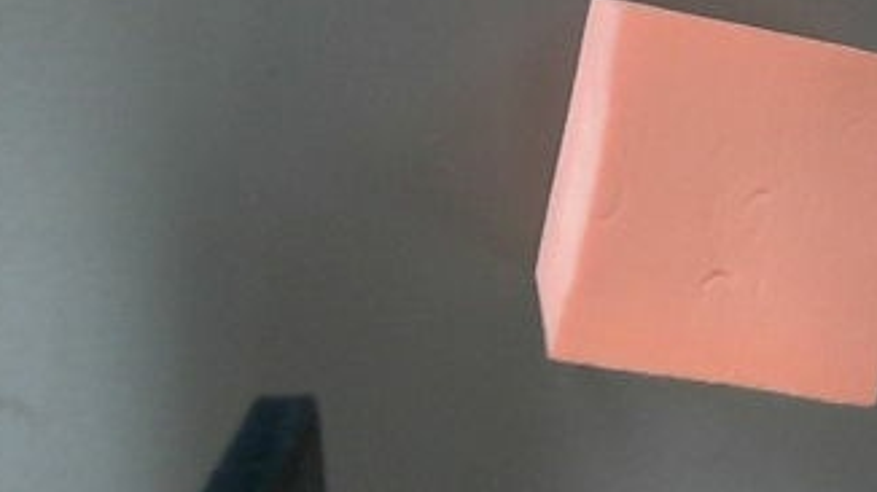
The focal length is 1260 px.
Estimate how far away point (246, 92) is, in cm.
26.4
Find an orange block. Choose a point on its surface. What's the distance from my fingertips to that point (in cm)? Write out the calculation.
Where the fingertips would meet: pixel (696, 430), depth ≈ 15.9 cm
Orange block: pixel (741, 162), depth ≈ 21.4 cm
Ahead = object depth - fingertip depth = 21.4 - 15.9 = 5.5 cm
Right of the fingertips ≈ 1.2 cm
Down from the fingertips ≈ -3.2 cm
Distance = √(ahead² + right² + down²) = √(5.5² + 1.2² + (-3.2)²) = 6.5 cm
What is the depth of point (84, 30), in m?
0.260
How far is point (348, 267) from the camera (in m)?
0.271
